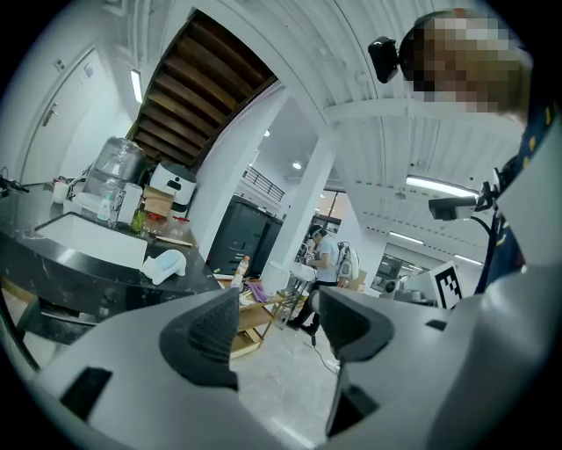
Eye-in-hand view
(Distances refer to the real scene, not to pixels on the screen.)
[request] What distance separates point (225,191) from point (242,116)?
[reply] roughly 1.57 m
[request] What distance separates point (235,138) from point (262,194)?
[reply] roughly 5.29 m
[request] What distance separates point (400,205) from point (350,156)?
[reply] roughly 1.92 m
[request] Is point (262,194) less than 9.7 m out from the lens? Return a boolean.
[reply] true
[request] For point (350,156) and point (160,211), whose distance to the camera is larger?
[reply] point (350,156)
[request] For this image, determine the depth of point (235,138).
[reply] roughly 1.37 m
